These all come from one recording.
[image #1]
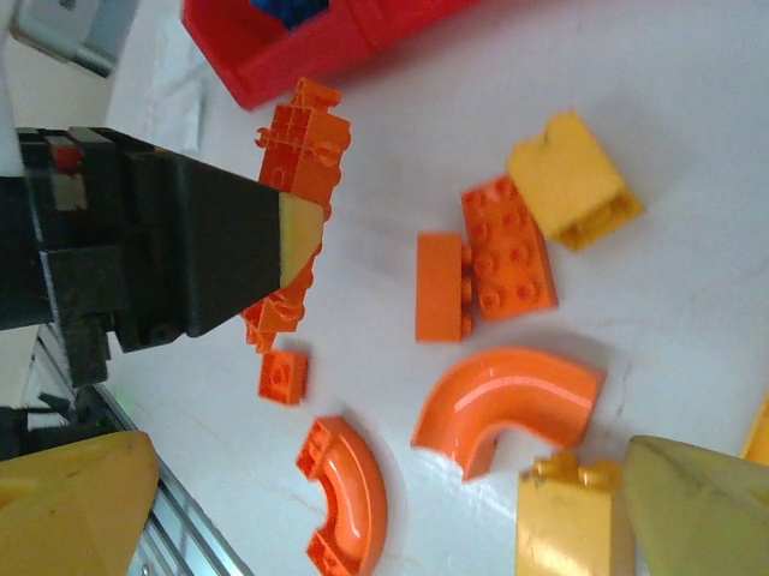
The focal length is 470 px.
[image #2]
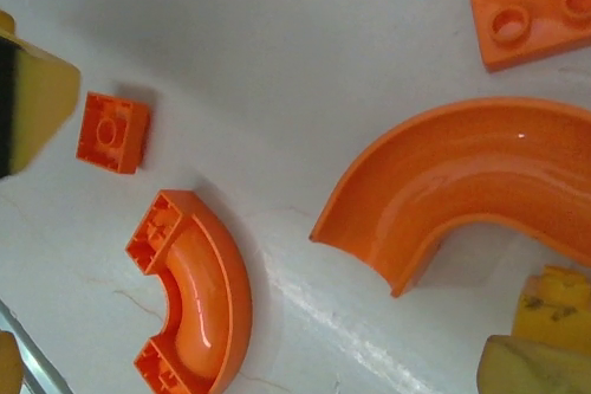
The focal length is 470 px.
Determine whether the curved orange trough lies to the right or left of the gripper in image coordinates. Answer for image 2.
Left

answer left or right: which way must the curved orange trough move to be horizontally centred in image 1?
Left

